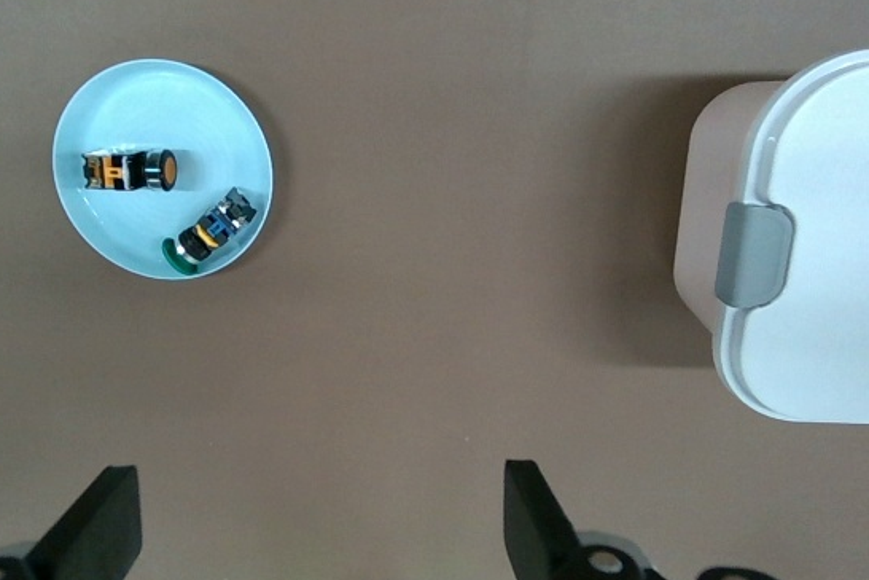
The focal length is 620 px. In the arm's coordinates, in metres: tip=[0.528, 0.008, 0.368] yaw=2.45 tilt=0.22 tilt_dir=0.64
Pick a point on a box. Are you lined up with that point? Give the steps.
Box: pixel (788, 268)
Spot straight below the gripper: (375, 182)
Error right in the picture ~ 0.254 m
Error up in the picture ~ -0.023 m
Picture right, in the arm's axes = (cos(yaw), sin(yaw)) = (cos(2.45), sin(2.45)) = (-0.770, 0.638)
Picture up, in the arm's axes = (-sin(yaw), cos(yaw)) = (-0.638, -0.770)
Move = error right * picture right + error up * picture up = 0.254 * (-0.770, 0.638) + (-0.023) * (-0.638, -0.770) = (-0.181, 0.180) m
Goal = tip + move = (0.528, 0.008) + (-0.181, 0.180) = (0.347, 0.188) m
Length of the move = sqrt((-0.181)**2 + 0.180**2) = 0.255 m
Lined up (within 0.02 m)? 0.255 >= 0.02, so no
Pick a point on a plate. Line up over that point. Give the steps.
Plate: pixel (107, 227)
Spot straight below the gripper: (375, 182)
Error right in the picture ~ -0.236 m
Error up in the picture ~ -0.036 m
Picture right, in the arm's axes = (cos(yaw), sin(yaw)) = (cos(2.45), sin(2.45)) = (-0.770, 0.638)
Picture up, in the arm's axes = (-sin(yaw), cos(yaw)) = (-0.638, -0.770)
Move = error right * picture right + error up * picture up = -0.236 * (-0.770, 0.638) + (-0.036) * (-0.638, -0.770) = (0.205, -0.123) m
Goal = tip + move = (0.528, 0.008) + (0.205, -0.123) = (0.733, -0.115) m
Length of the move = sqrt(0.205**2 + (-0.123)**2) = 0.239 m
Lined up before moving (within 0.02 m)? 0.239 >= 0.02, so no
